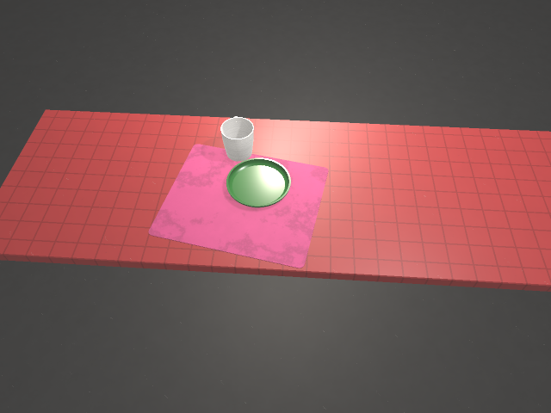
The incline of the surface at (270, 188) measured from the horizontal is 0 degrees.
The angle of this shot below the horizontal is 52 degrees.
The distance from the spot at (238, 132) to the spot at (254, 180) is 15.6cm.
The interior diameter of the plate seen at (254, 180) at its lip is 15.6cm.
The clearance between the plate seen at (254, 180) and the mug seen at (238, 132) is 1.3cm.
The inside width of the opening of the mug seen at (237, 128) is 8.2cm.
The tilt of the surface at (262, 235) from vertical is 90 degrees.
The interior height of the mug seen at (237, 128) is 8.5cm.
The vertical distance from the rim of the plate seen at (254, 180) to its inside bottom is 1.3cm.
